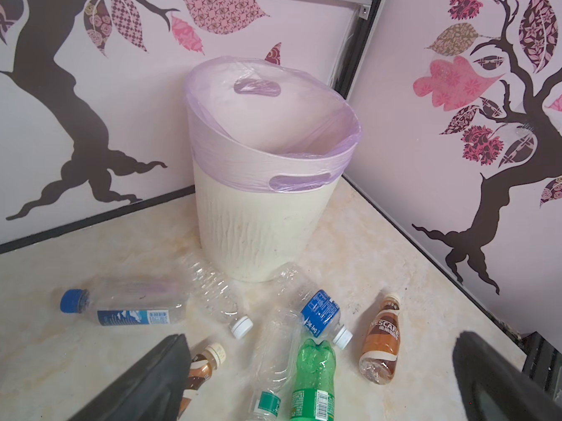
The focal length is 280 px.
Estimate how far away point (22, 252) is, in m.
0.46
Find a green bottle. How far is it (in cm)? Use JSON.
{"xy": [313, 395], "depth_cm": 39.0}
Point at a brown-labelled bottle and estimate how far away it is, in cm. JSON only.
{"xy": [383, 339], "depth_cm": 47.5}
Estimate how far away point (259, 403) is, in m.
0.38
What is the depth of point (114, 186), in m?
0.56
